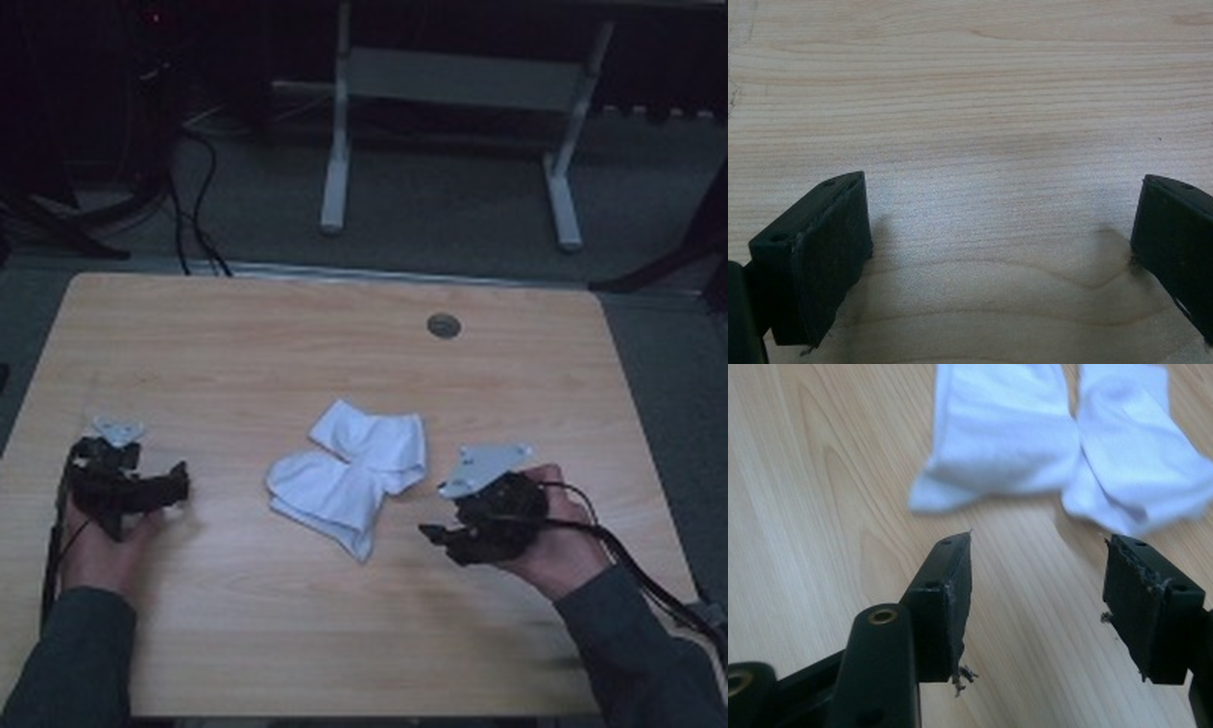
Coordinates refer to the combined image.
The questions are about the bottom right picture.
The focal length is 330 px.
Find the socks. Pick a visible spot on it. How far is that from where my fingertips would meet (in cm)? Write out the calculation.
Where the fingertips would meet: pixel (1032, 571), depth ≈ 11.2 cm
Socks: pixel (1065, 438), depth ≈ 20.9 cm
Ahead = object depth - fingertip depth = 20.9 - 11.2 = 9.7 cm
Right of the fingertips ≈ 2.9 cm
Down from the fingertips ≈ -7.7 cm
Distance = sqrt(ahead^2 + right^2 + down^2) = sqrt(9.7^2 + 2.9^2 + (-7.7)^2) = 12.7 cm
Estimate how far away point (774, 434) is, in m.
0.191
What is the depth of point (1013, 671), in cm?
17.0
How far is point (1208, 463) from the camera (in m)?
0.212
